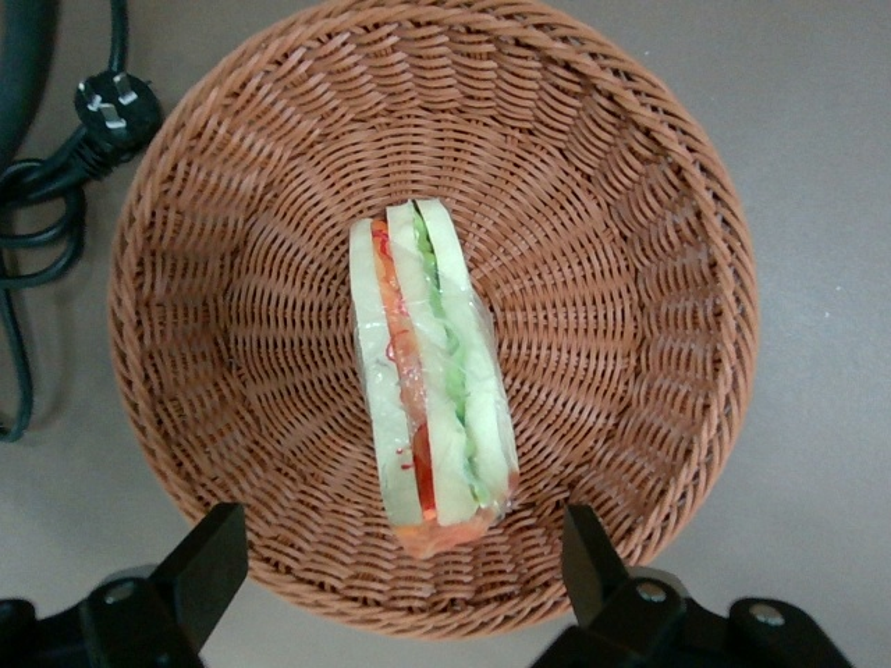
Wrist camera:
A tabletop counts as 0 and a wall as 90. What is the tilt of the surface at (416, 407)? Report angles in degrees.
38

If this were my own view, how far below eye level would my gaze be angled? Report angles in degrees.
80

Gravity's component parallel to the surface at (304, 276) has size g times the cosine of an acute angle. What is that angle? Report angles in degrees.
84

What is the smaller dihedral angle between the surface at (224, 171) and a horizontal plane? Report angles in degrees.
60

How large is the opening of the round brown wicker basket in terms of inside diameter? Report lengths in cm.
27

